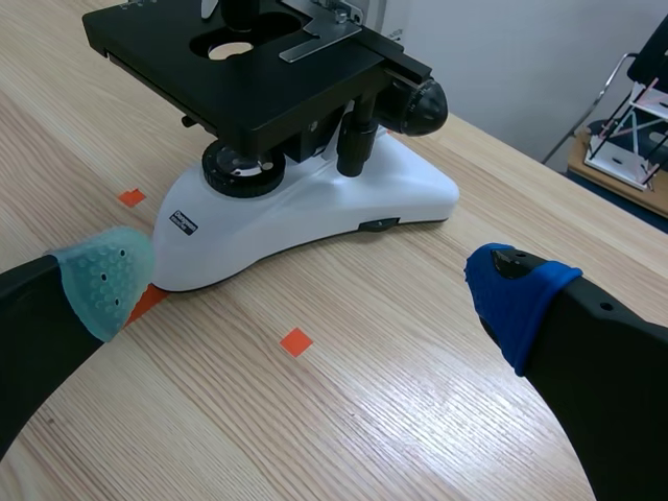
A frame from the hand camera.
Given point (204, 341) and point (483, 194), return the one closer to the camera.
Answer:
point (204, 341)
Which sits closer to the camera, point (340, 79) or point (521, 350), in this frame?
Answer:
point (521, 350)
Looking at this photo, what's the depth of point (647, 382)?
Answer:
2.5 inches
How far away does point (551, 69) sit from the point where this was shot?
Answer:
48.1 inches
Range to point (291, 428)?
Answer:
11.4 inches
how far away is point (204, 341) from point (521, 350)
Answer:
10.6 inches
